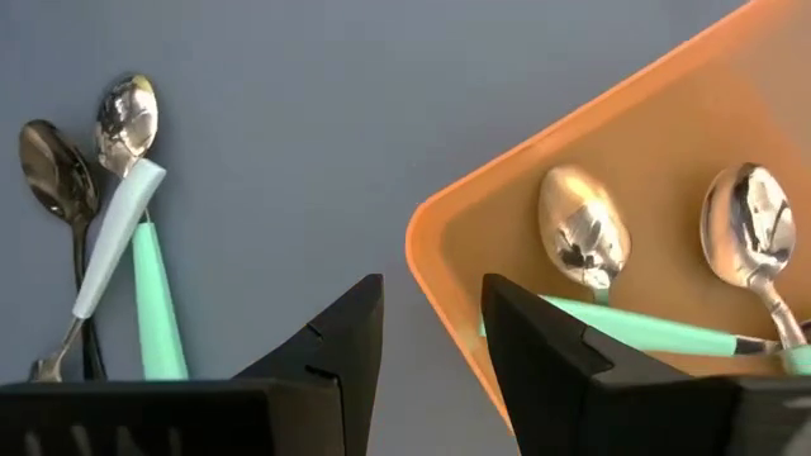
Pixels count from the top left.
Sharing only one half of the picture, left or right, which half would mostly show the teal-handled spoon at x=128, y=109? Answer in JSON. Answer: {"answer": "left"}
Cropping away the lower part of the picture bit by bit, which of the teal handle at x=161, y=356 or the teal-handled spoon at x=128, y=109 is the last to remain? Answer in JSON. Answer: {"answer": "the teal-handled spoon"}
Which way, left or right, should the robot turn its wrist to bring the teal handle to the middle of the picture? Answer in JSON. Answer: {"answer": "left"}
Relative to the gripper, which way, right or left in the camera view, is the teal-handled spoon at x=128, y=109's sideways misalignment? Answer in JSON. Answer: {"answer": "left"}
